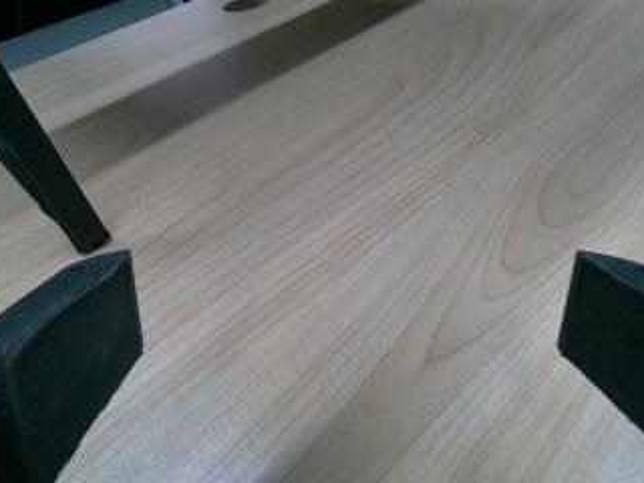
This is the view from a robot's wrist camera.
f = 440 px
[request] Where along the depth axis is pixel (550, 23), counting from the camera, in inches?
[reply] 17.3 in.
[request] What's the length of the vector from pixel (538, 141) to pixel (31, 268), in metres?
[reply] 0.325 m.
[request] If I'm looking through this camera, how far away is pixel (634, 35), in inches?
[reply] 15.5 in.
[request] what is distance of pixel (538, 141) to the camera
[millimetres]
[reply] 287 mm.
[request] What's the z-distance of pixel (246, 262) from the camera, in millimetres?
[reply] 235 mm.
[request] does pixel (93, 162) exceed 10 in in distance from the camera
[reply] Yes.
